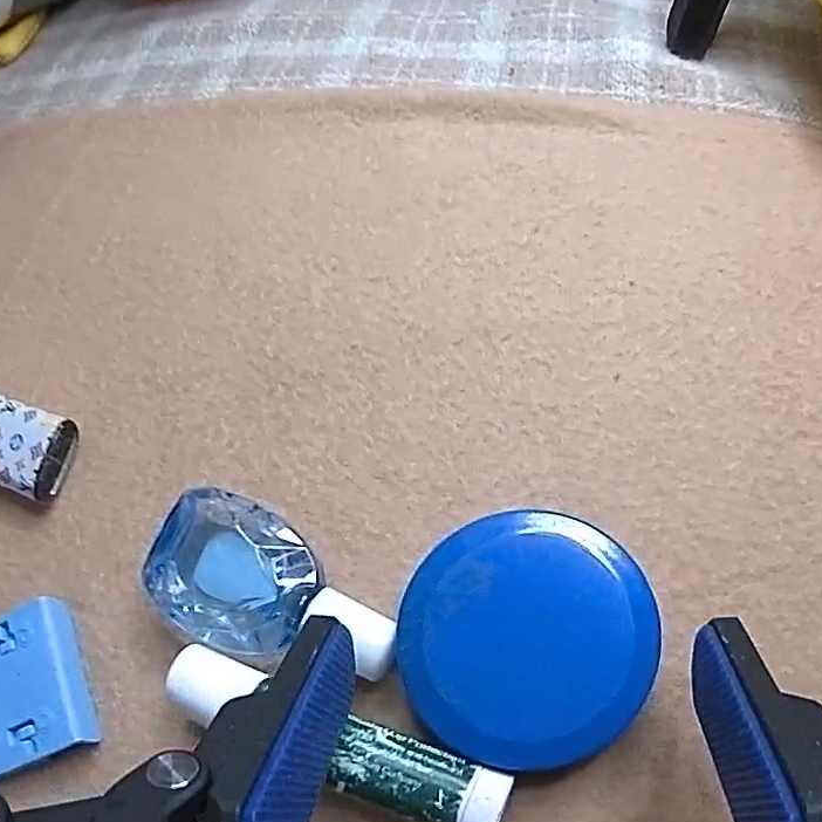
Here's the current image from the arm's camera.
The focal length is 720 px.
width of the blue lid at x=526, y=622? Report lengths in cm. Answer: 4.9 cm.
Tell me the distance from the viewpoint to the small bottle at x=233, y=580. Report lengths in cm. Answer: 13.9 cm.
